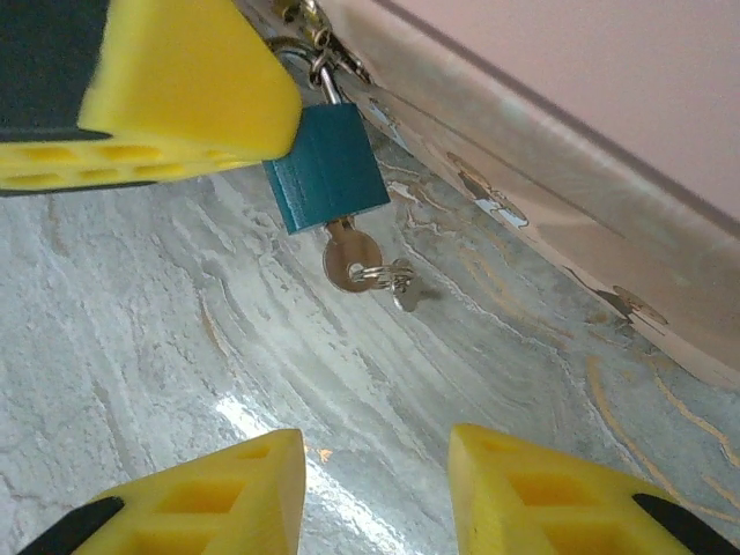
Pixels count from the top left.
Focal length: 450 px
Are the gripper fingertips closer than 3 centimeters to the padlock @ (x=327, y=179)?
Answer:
No
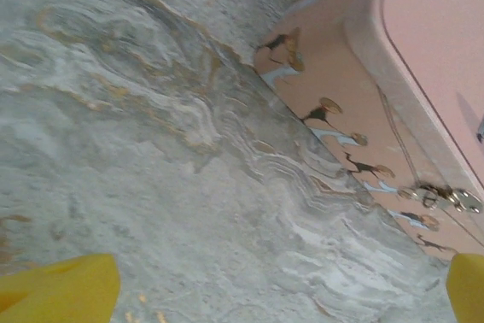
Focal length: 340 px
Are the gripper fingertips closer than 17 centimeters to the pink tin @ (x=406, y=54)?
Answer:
Yes
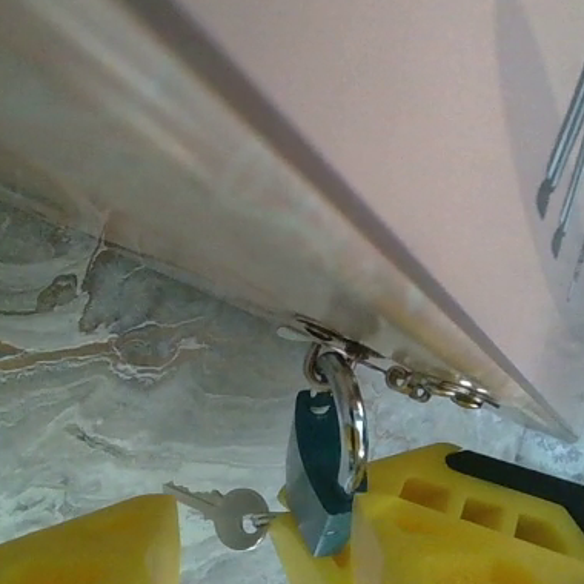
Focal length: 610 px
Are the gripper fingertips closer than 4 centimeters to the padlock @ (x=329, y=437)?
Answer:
Yes
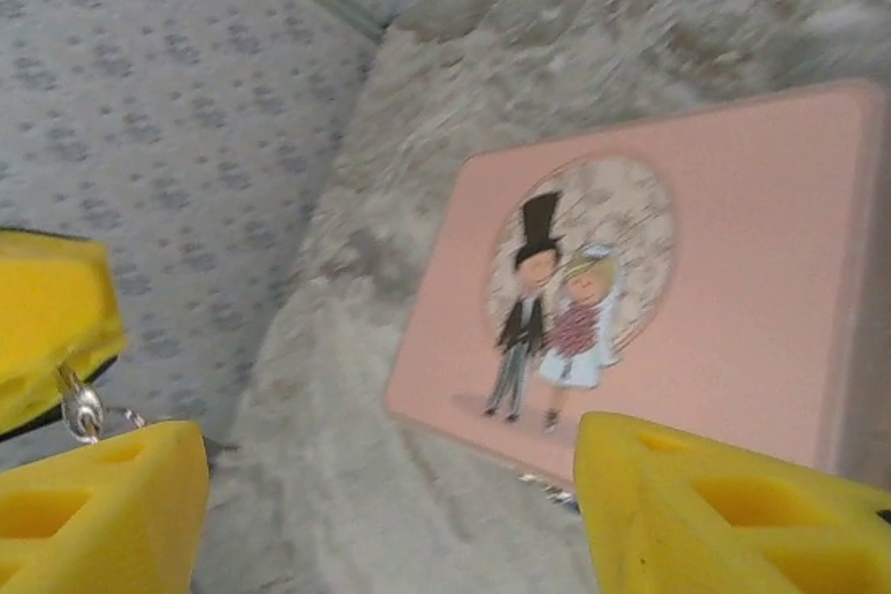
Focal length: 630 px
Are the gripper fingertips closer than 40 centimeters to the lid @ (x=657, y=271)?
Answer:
Yes
